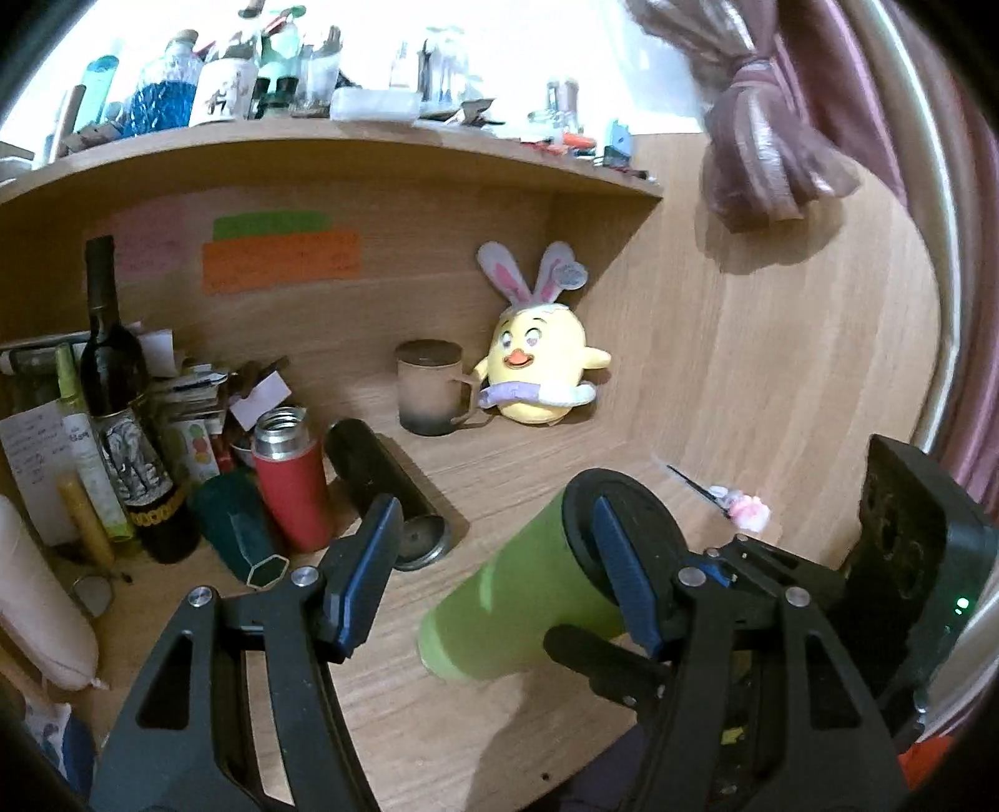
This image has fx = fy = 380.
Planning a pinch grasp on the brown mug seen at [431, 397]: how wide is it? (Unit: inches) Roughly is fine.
4in

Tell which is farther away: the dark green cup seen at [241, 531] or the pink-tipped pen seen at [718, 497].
The pink-tipped pen

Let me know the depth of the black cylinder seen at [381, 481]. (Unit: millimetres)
331mm

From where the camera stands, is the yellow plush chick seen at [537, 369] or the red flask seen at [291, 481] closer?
The red flask

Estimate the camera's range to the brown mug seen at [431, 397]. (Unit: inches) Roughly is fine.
19in

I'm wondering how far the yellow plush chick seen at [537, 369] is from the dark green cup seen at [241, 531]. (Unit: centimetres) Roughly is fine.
40cm

